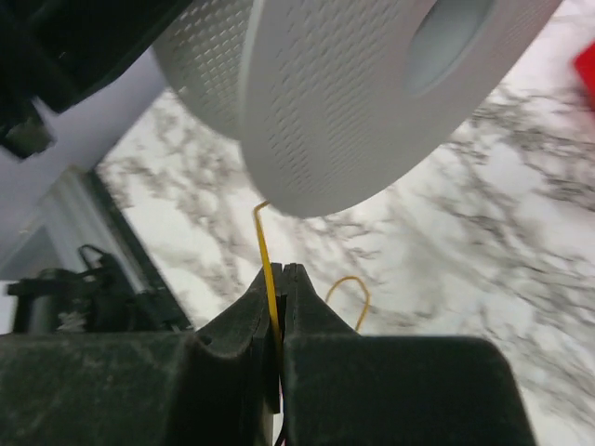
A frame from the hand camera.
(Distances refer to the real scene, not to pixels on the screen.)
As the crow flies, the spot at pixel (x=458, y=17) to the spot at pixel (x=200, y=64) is 4.3 inches.
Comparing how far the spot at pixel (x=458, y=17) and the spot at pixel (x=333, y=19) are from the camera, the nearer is the spot at pixel (x=333, y=19).
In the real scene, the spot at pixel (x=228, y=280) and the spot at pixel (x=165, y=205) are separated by 5.9 inches, point to point.
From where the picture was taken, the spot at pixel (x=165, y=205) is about 19.8 inches away.
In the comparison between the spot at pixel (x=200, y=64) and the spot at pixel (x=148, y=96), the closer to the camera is the spot at pixel (x=200, y=64).
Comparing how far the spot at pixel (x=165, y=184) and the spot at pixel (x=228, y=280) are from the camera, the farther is the spot at pixel (x=165, y=184).
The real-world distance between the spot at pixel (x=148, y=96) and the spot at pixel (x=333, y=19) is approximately 22.9 inches.
